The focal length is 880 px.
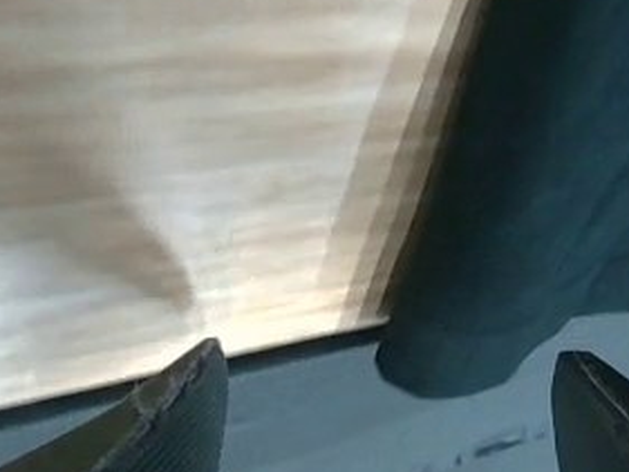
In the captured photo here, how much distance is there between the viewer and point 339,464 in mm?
212

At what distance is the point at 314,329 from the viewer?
0.568ft

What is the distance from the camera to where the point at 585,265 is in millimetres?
183

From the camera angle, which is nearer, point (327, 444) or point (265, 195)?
point (265, 195)

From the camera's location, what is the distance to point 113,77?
11.5 centimetres

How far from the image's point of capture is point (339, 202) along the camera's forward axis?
15.0cm

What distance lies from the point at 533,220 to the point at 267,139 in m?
0.05

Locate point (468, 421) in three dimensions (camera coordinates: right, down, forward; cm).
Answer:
(4.1, 4.9, 22.8)

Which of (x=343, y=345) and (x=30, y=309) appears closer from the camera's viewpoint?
(x=30, y=309)

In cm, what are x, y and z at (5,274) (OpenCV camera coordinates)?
(-4.3, 0.5, 13.0)

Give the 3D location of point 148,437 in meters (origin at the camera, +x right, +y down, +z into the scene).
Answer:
(-0.019, 0.024, 0.106)

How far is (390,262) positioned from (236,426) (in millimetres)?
47

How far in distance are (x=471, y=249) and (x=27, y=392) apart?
0.08 m

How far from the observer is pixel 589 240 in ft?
0.58

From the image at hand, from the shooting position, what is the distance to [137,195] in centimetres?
13.1

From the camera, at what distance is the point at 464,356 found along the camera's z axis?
0.17m

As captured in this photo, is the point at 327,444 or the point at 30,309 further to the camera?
the point at 327,444

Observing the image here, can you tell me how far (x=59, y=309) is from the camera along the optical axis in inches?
5.50

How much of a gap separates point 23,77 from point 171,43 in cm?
1.8

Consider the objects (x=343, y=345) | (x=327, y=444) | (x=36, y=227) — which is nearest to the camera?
(x=36, y=227)

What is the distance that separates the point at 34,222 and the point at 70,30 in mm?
30

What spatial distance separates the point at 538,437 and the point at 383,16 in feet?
0.55

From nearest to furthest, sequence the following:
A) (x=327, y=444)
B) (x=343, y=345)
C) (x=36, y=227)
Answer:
(x=36, y=227) < (x=343, y=345) < (x=327, y=444)
